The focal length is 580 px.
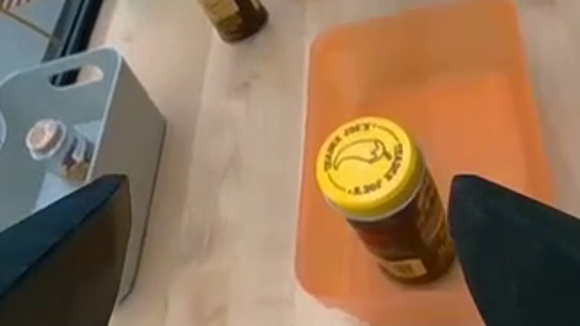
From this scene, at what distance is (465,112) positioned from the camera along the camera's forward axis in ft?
1.280

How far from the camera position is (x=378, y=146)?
27.1 cm

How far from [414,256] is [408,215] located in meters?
0.043

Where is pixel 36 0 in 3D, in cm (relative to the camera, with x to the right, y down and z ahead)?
(-112.5, -71.6, 240.0)

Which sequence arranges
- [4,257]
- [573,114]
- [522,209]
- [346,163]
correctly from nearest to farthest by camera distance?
[4,257] → [522,209] → [346,163] → [573,114]

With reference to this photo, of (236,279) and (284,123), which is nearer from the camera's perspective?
(236,279)

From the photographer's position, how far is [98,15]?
0.625m

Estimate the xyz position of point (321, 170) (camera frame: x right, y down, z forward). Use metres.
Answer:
(0.014, 0.003, 0.277)

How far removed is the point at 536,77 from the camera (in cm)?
38.6

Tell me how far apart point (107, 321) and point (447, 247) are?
0.855ft

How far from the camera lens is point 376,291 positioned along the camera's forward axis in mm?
352

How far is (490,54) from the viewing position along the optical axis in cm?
38.5

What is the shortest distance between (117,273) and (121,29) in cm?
54.1

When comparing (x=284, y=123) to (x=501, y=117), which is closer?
(x=501, y=117)

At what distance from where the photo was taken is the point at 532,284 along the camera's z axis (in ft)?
0.286

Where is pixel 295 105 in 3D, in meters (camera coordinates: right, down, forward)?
(0.003, -0.045, 0.449)

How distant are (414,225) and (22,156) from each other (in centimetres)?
36.0

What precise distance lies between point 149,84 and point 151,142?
0.296 ft

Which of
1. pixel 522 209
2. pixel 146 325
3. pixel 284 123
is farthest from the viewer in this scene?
pixel 284 123

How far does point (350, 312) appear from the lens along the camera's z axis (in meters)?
0.327

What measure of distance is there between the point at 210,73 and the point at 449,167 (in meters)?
0.229

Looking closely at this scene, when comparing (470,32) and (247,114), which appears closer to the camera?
(470,32)

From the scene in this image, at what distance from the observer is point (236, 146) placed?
1.480ft
